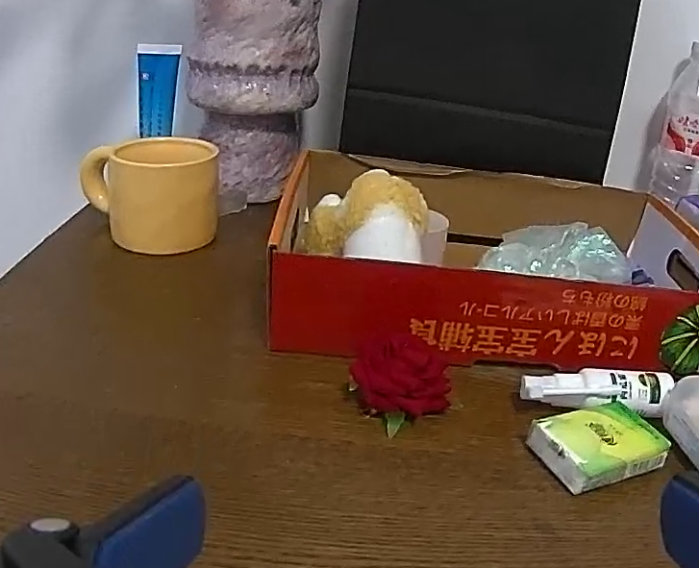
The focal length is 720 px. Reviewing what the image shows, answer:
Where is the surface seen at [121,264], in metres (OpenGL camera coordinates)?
(-0.182, 0.016, -0.554)

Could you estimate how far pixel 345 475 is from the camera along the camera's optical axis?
13.92 inches

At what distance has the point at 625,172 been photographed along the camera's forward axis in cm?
77.0

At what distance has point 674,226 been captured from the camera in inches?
22.73

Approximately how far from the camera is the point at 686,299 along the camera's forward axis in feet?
1.42

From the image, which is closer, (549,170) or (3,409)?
(3,409)

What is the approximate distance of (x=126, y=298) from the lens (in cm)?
50.8

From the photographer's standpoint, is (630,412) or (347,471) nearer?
(347,471)

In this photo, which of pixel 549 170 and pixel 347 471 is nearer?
pixel 347 471

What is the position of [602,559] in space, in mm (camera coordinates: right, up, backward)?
(117, -131, -307)

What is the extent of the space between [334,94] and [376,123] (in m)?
0.12

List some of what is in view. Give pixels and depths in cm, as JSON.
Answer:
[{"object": "brown wooden table", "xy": [58, 390], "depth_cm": 39.5}]

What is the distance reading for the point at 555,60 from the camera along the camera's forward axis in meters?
0.61

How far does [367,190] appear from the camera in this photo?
1.596ft

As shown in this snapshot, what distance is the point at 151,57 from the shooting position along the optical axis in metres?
0.67

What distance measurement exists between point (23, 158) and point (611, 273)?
0.70 m

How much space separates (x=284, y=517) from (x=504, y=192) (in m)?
0.41

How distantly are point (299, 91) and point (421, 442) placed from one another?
403mm
